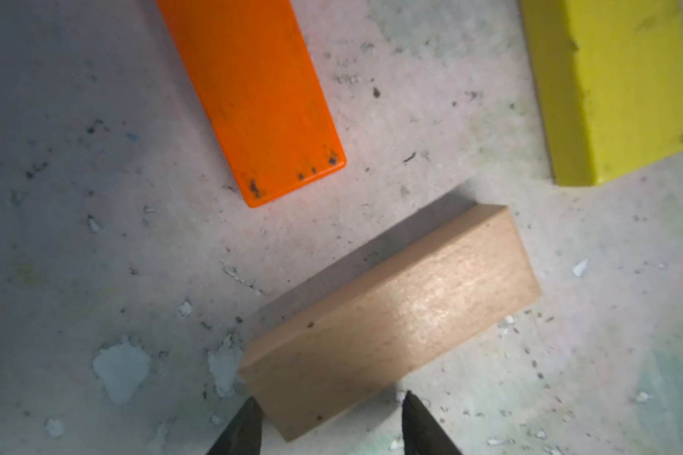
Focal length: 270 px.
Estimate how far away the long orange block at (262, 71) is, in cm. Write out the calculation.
Real span ~ 2.7 cm
Edges: (200, 99), (307, 52)
Span in pixels = sqrt((307 - 200)**2 + (99 - 52)**2) = 117 px
Distance from the camera = focal length * real span / span in pixels = 270 * 2.7 / 117 = 6.2 cm
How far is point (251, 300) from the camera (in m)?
0.09
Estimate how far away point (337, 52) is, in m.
0.07
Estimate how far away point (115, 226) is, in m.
0.08
